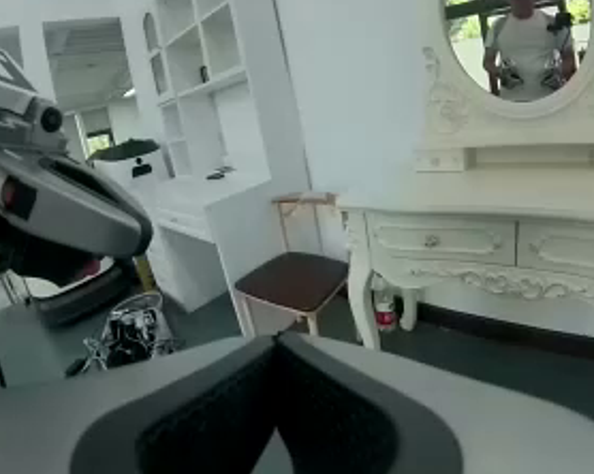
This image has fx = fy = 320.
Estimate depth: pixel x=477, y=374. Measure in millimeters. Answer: About 1132 mm
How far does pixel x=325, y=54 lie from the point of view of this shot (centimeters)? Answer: About 128.4 cm
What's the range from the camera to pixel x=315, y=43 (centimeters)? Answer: About 129.4 cm
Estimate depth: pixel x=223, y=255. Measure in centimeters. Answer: About 134.1 cm
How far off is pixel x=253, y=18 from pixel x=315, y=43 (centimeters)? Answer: About 31.9 cm
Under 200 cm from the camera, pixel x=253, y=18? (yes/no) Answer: Yes
